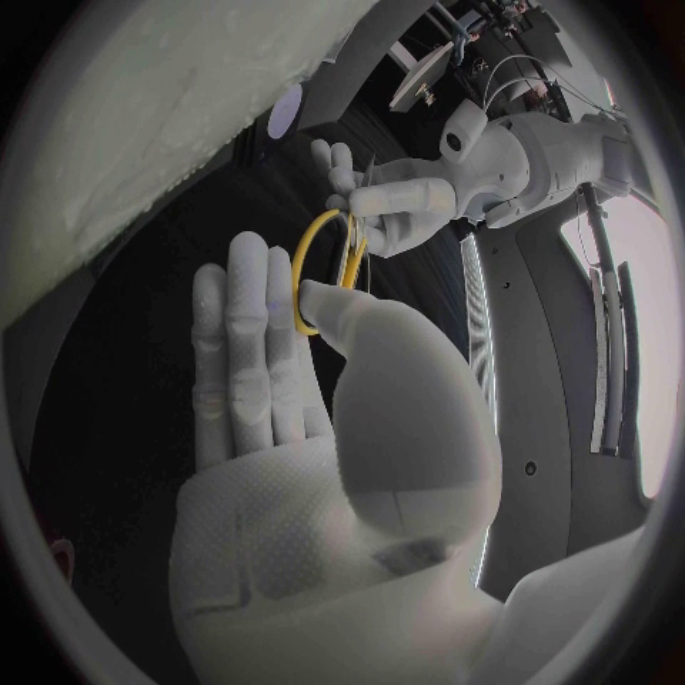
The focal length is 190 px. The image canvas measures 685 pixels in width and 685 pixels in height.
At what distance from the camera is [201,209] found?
1.406ft

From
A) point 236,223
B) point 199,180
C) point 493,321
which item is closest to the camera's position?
point 199,180

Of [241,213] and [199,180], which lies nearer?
[199,180]

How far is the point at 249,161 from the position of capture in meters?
0.231

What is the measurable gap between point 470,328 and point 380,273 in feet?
4.217

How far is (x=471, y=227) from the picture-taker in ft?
6.897

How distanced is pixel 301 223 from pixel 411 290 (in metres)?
0.691

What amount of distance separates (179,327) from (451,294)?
5.885 feet

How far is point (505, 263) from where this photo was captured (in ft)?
4.951

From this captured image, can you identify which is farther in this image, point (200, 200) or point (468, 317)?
point (468, 317)

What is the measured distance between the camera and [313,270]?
2.088ft

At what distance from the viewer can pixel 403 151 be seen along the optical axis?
1768mm

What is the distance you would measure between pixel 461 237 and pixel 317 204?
99.77 inches

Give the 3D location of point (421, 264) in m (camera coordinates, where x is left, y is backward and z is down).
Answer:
(-0.581, -1.217, -0.428)

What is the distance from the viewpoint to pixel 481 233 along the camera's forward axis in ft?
6.462

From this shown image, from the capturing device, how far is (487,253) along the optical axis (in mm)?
1778

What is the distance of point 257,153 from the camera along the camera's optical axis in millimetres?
227

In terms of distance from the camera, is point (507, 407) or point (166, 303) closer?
point (166, 303)

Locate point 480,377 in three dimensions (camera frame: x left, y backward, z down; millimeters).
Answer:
(-1154, -1299, 229)

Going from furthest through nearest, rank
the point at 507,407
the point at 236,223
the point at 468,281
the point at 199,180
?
the point at 468,281, the point at 507,407, the point at 236,223, the point at 199,180

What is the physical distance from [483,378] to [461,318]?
1.587ft

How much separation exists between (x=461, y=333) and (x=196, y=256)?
1.797 m

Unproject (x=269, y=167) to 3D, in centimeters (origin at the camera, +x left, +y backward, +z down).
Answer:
(26.7, -60.9, -54.6)
